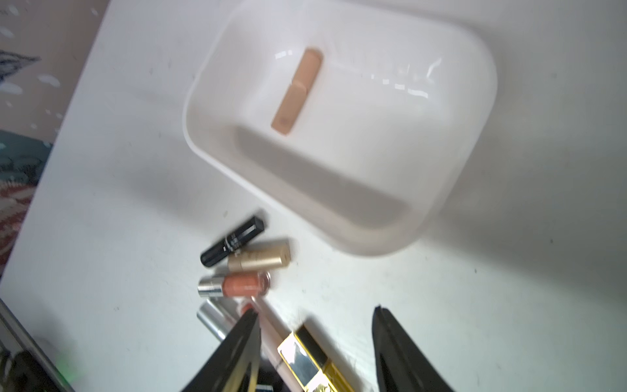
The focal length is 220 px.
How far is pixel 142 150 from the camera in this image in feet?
1.066

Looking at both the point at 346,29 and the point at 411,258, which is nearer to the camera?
the point at 411,258

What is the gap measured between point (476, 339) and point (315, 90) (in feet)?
0.833

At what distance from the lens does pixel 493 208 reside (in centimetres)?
17.7

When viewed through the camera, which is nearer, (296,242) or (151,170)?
(296,242)

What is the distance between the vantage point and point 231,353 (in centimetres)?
7.1

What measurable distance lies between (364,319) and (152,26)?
0.509m

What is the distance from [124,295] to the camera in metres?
0.293

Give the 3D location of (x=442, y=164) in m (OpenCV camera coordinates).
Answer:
(0.112, -0.024, 0.191)

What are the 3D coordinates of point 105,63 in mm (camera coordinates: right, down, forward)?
(-374, -218, 393)

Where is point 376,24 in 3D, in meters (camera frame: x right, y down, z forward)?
(0.056, -0.141, 0.196)

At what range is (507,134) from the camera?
181 millimetres

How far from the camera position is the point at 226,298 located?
9.42 inches

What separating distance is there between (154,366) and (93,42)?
59.4cm

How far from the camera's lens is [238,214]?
0.254 m

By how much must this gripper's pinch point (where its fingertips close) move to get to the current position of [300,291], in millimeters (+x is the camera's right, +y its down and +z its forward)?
(-13, 40, 123)

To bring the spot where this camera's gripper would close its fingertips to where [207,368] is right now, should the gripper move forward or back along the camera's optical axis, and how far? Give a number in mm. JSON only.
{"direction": "back", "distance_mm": 29}

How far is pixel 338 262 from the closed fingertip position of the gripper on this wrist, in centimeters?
11.7

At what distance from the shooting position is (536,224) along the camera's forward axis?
16.7 cm

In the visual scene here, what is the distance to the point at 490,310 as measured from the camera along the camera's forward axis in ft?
0.552

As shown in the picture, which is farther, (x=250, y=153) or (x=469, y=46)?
(x=250, y=153)

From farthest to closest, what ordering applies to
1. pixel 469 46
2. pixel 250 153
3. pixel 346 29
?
pixel 250 153 → pixel 346 29 → pixel 469 46

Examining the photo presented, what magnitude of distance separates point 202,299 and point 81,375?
22.2 cm

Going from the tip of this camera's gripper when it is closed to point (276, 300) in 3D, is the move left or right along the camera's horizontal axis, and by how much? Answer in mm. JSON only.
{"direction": "left", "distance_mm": 39}

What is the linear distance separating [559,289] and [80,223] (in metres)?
0.577

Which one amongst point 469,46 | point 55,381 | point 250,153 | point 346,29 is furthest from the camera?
point 55,381

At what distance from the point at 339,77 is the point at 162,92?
0.273 metres
